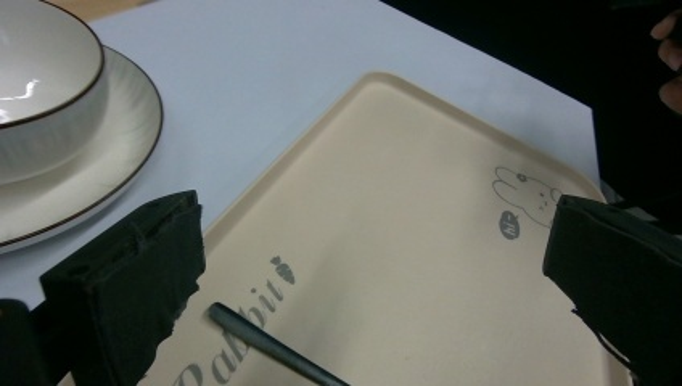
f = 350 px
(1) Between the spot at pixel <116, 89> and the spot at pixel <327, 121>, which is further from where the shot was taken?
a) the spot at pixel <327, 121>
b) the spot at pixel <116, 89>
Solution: a)
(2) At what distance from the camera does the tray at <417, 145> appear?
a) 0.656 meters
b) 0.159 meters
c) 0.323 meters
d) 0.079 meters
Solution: c)
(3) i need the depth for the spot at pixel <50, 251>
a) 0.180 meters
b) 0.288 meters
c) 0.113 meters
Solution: a)
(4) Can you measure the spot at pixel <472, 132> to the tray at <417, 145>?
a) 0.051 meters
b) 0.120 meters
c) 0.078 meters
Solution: c)
